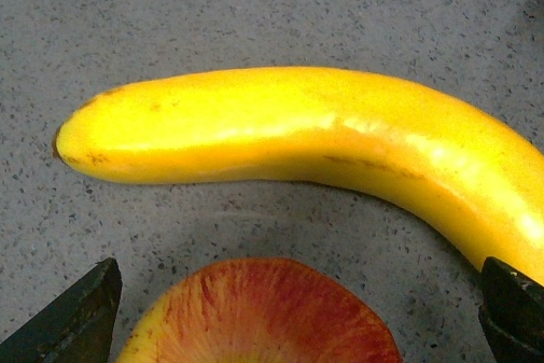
The apple at (x=265, y=353) lies roughly 2.4 cm from the fingertips.
